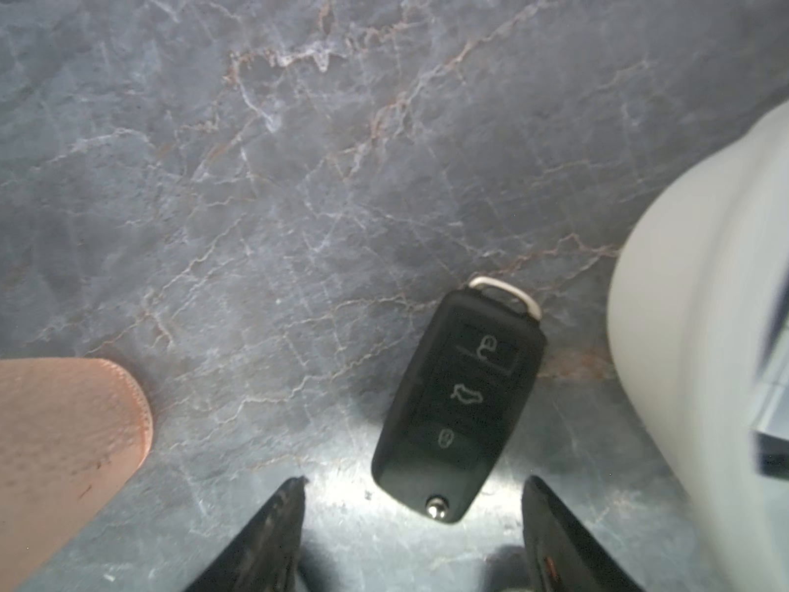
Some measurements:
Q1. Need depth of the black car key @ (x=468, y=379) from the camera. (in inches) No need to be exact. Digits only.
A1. 4

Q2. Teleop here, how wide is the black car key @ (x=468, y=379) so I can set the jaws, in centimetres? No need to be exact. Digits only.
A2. 3

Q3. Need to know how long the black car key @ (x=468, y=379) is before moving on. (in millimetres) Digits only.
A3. 69

